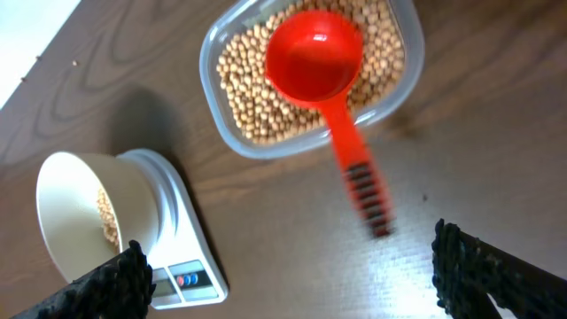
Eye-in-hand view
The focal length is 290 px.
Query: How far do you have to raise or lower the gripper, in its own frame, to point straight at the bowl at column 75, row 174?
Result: down: 9.6cm
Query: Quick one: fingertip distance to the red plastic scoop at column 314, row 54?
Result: 16.2cm
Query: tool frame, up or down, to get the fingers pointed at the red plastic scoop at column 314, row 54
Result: up
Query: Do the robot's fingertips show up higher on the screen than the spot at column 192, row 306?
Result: yes
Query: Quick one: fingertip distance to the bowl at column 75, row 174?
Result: 37.0cm
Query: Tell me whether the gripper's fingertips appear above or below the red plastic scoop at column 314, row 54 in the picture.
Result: below
